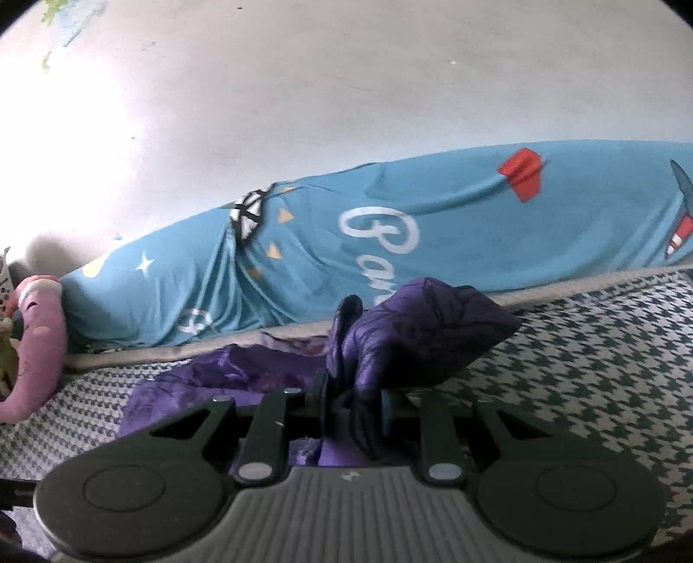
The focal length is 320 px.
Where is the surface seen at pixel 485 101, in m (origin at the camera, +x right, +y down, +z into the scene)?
(0.176, -0.259, 0.334)

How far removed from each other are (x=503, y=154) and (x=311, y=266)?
253mm

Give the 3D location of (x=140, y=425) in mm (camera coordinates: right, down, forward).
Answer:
(-206, 122, 254)

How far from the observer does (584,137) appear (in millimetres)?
322

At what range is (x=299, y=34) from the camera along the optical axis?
31.6cm

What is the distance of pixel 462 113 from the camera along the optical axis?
0.35 m

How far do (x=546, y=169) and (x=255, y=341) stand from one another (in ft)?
1.28

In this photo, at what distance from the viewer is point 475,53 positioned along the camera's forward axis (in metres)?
0.30

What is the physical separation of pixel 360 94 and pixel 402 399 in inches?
15.51

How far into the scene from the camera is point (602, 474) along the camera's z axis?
4.3 centimetres

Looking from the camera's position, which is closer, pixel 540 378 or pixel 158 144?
pixel 540 378

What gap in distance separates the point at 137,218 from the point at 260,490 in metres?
0.59

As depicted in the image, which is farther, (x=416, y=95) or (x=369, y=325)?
(x=416, y=95)

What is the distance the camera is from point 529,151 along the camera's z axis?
0.29 m

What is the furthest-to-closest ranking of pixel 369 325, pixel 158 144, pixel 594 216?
pixel 158 144 → pixel 594 216 → pixel 369 325

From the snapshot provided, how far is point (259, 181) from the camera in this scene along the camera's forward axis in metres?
0.43

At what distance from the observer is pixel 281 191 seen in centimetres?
36.9

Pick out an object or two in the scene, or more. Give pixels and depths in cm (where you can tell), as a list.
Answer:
- checked bedcover [607, 368]: 20.4 cm
- purple flowered cloth [416, 338]
